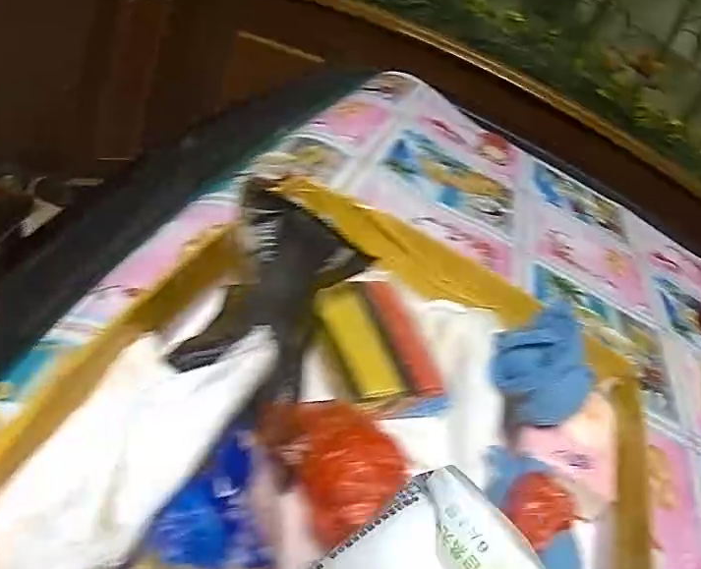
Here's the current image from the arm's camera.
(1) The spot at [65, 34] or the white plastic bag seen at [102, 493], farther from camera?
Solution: The spot at [65, 34]
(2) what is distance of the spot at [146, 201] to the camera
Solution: Roughly 356mm
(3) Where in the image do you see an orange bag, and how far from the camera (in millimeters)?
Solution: [348, 464], 205mm
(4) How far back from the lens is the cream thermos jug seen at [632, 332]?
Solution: Not in view
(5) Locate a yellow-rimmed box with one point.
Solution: [636, 474]
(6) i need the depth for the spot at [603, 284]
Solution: Roughly 517mm
